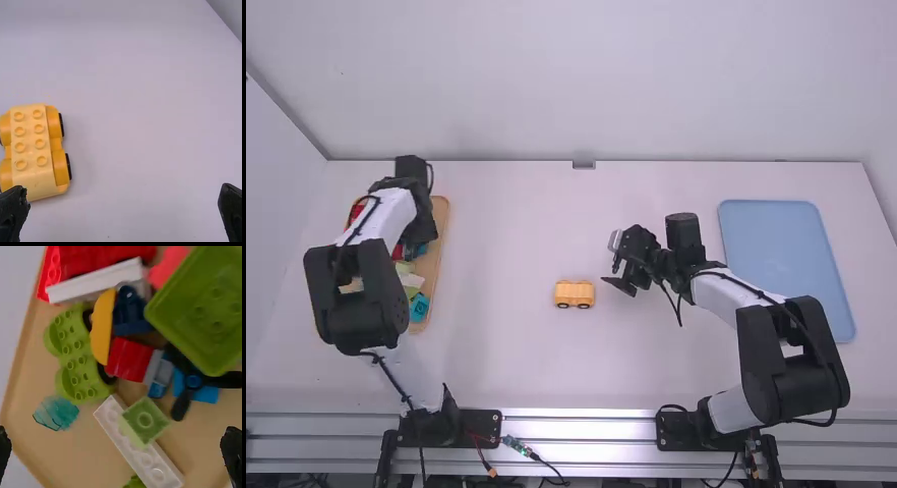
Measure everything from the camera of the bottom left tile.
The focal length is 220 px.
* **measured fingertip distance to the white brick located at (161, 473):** 12.2 cm
